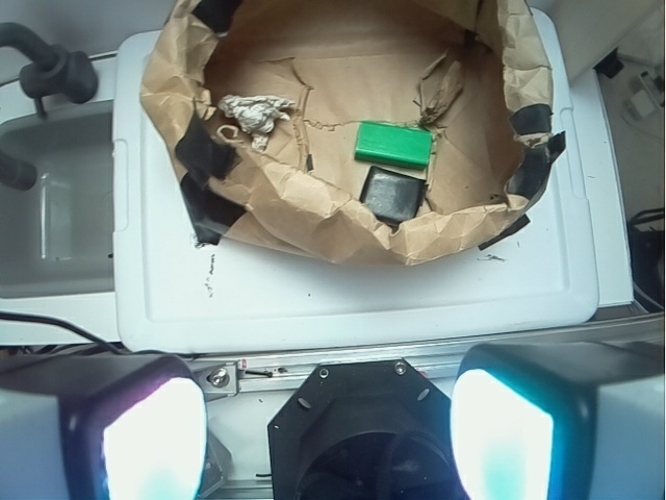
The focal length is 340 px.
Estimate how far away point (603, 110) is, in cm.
29.0
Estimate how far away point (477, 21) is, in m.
0.236
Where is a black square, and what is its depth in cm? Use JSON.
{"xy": [392, 194], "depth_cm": 27.8}
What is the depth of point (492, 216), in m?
0.183
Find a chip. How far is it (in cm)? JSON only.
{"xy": [394, 144], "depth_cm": 28.1}
